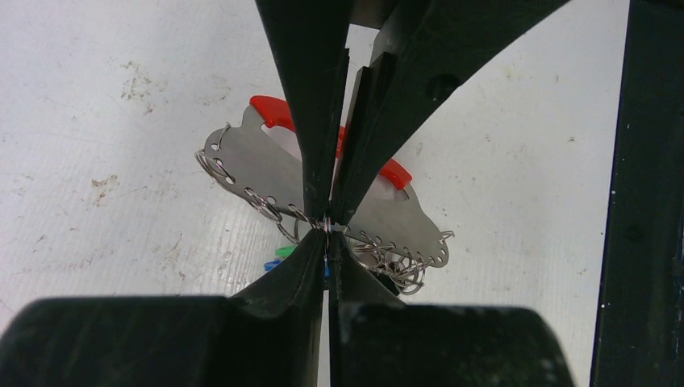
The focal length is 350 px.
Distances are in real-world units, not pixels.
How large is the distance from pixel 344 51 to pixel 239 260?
172mm

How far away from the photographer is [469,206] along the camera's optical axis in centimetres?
24.9

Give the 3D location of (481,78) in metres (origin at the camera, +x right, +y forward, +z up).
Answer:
(0.108, 0.265, 0.091)

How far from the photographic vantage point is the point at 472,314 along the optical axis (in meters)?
0.03

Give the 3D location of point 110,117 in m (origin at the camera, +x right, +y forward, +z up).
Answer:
(-0.147, 0.221, 0.052)

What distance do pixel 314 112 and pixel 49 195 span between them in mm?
205

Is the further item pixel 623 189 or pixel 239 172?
pixel 623 189

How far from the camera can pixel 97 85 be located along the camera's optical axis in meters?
0.22

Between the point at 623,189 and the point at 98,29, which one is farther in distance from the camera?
the point at 623,189

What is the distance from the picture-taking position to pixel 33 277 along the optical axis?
203 mm

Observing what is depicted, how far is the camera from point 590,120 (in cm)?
27.4

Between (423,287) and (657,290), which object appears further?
(657,290)

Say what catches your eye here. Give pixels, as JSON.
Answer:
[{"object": "keyring", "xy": [246, 161]}]

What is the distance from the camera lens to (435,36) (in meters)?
0.07

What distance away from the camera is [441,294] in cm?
23.8

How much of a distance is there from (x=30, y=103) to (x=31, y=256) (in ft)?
0.31

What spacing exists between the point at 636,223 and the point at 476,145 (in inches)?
5.59

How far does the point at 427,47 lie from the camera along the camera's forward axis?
7.5 centimetres
